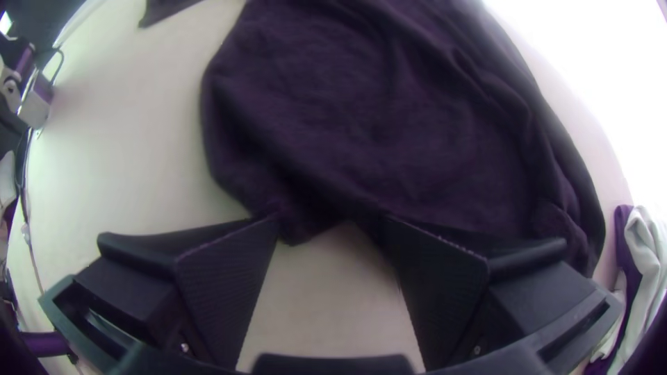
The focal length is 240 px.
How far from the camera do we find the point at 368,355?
0.103 meters

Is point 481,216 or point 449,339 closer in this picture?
point 449,339

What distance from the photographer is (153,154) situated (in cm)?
13.8

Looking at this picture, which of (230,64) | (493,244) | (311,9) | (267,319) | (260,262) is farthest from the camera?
(311,9)

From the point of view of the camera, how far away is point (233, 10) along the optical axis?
7.77 inches

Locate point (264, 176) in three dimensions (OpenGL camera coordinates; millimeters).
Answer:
(-37, -9, -122)

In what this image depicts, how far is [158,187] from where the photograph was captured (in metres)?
0.130

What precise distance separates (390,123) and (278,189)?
0.241 ft

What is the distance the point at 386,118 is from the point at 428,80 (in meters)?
0.048

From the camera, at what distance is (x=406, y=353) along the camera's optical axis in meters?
0.103

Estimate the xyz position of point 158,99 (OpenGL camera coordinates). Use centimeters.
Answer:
(-14.6, 5.0, -15.5)

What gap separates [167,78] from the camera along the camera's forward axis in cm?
16.3

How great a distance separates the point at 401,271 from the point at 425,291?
0.021 metres

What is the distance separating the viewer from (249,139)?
0.128 meters

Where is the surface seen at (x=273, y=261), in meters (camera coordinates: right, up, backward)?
(-0.034, -0.057, -0.121)

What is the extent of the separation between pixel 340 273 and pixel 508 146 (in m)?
0.143

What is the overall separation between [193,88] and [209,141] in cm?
6.4

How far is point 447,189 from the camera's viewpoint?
0.125 meters

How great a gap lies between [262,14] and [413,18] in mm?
131

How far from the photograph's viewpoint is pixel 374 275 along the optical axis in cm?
12.2

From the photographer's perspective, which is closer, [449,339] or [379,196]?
[449,339]

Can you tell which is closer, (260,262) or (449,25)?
(260,262)

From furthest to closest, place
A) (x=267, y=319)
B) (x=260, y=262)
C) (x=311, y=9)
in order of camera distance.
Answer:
(x=311, y=9) → (x=267, y=319) → (x=260, y=262)
